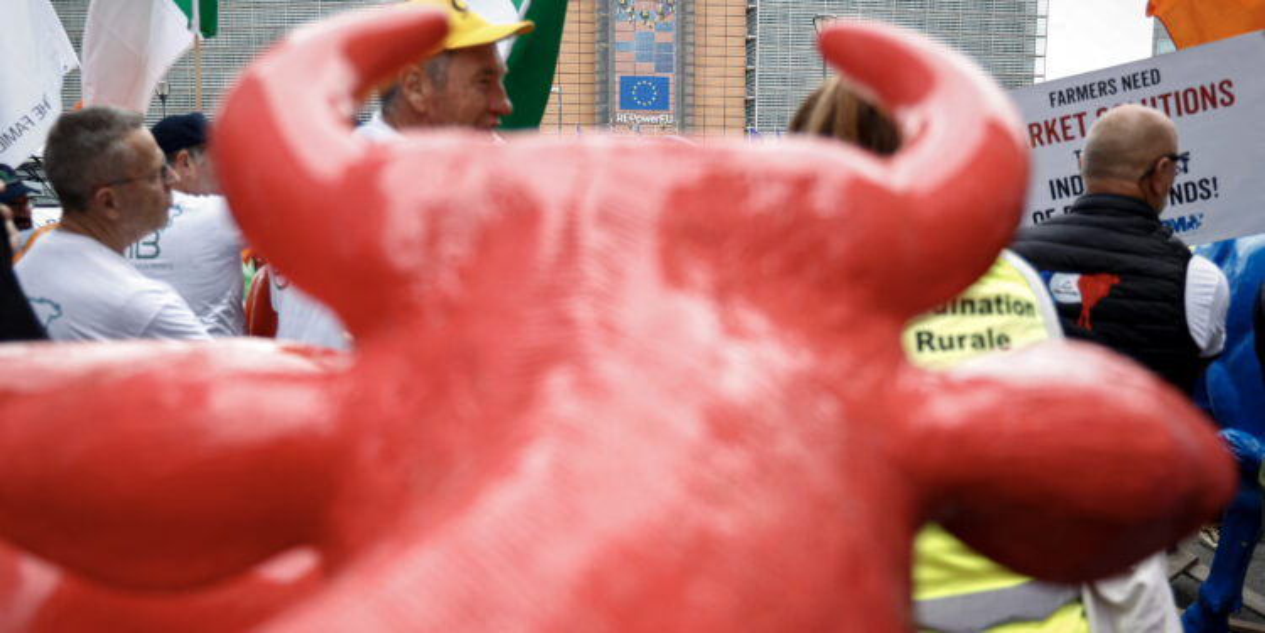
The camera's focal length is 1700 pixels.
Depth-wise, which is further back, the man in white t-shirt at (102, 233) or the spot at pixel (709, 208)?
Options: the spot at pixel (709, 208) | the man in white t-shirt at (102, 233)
the man in white t-shirt at (102, 233)
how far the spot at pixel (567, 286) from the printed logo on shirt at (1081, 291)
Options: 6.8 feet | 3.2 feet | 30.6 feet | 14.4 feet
6.8 feet
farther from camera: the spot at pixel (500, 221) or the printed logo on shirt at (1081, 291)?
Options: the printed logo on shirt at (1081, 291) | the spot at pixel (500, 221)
the printed logo on shirt at (1081, 291)
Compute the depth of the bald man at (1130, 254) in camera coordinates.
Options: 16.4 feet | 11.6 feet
11.6 feet
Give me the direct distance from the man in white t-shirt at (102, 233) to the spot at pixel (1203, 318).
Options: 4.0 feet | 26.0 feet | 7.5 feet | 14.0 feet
7.5 feet
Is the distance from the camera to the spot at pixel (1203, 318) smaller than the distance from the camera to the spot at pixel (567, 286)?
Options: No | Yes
No
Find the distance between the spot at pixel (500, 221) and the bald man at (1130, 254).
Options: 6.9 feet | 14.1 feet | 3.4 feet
6.9 feet
